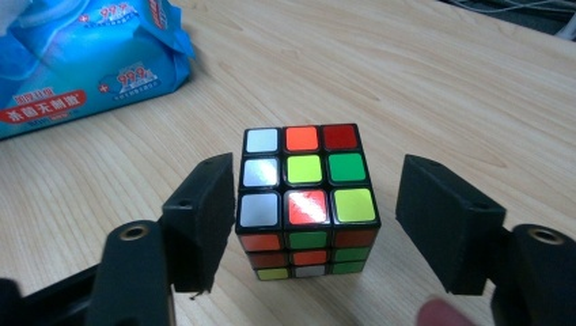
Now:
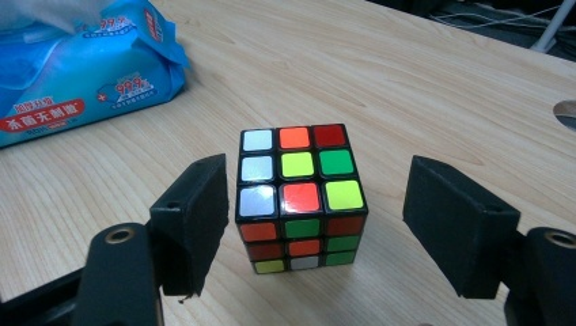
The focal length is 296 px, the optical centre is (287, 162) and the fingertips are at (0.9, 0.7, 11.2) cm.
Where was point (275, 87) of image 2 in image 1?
[283, 78]
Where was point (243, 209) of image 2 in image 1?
[244, 219]
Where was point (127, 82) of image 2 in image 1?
[129, 72]
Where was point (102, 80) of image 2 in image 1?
[104, 71]
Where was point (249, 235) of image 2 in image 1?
[250, 245]
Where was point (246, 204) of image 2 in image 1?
[247, 213]
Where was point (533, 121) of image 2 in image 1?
[562, 119]
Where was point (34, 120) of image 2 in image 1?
[35, 111]
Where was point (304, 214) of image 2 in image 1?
[310, 225]
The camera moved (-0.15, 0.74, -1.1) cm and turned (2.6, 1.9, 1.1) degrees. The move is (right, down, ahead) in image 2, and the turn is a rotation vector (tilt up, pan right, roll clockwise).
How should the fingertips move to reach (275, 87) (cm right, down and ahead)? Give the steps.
Match in image 1: (283, 78)
Lens distortion: small
Without the rotation = (283, 78) rotated by (-2.6, -1.9, -1.1) degrees = (272, 92)
Shift in y = 92 - 87 = 5 px, too small to triangulate
Depth by eye ~ 27.7 cm
Right of the camera = (x - centre x) * depth / focal length = (275 - 287) * 27.7 / 296 = -1.1 cm
Down from the camera = (y - centre y) * depth / focal length = (87 - 162) * 27.7 / 296 = -7.0 cm
Offset = (right, down, depth) - fingertips = (-1.1, -7.0, 27.7) - (0.9, 0.7, 11.2) = (-2.0, -7.7, 16.5) cm
Between the fingers? no
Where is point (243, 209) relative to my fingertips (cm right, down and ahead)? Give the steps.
Match in image 1: (244, 219)
Lens distortion: small
Without the rotation = (244, 219) rotated by (-2.6, -1.9, -1.1) degrees = (235, 234)
Shift in y = 234 - 209 = 25 px
Pixels from centre = 234 - 162 = 72 px
Depth = (focal length * move down - pixels from centre * move ahead) / shift = (296 * 0.74 - 72 * (-1.1)) / 25 = (219.04 - (-79.2)) / 25 = 298.24 / 25 = 11.9 cm
Right of the camera = (x - centre x) * depth / focal length = (243 - 287) * 11.9 / 296 = -1.8 cm
Down from the camera = (y - centre y) * depth / focal length = (209 - 162) * 11.9 / 296 = 1.9 cm
Offset = (right, down, depth) - fingertips = (-1.8, 1.9, 11.9) - (0.9, 0.7, 11.2) = (-2.7, 1.2, 0.7) cm
Between the fingers? maybe
